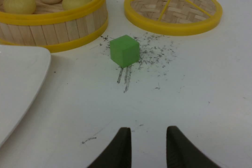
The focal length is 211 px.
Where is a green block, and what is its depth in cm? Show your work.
Position in the image: (124, 50)
Edges: (123, 35), (126, 67)
Apparent span = sqrt((126 - 123)^2 + (67 - 35)^2) = 32 px
Actual span: about 5.1 cm
Depth = focal length * actual span / apparent span = 211 * 5.1 / 32 = 33.6 cm
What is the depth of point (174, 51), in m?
0.379
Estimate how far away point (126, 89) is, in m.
0.304
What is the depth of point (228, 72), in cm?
33.9
